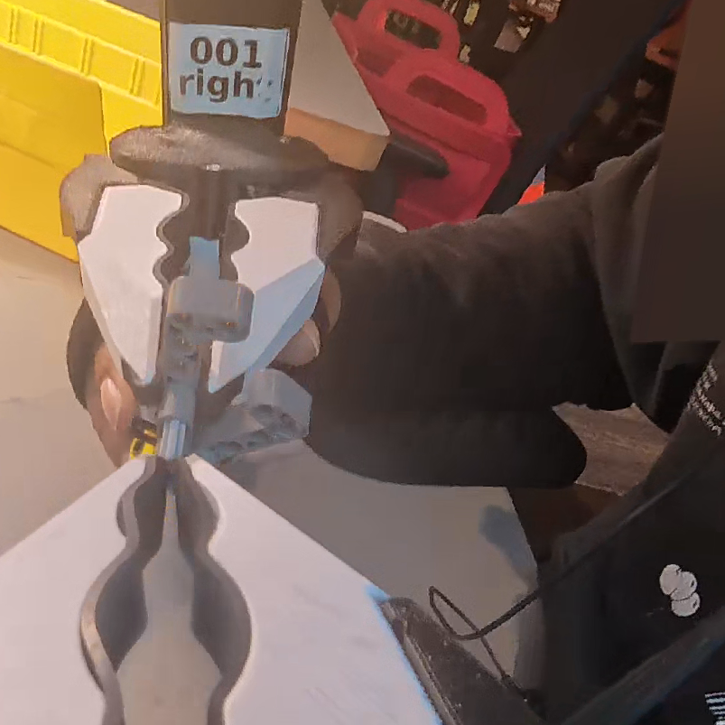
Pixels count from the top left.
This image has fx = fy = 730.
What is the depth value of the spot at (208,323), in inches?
Maybe 6.0in.
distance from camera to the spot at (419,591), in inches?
Maybe 12.1in.
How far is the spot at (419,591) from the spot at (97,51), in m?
Just about 0.498m.
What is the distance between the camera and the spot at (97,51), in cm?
It's about 59.7cm away.
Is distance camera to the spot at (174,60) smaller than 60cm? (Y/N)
Y.
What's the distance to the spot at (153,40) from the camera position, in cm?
Looks like 59.2cm.
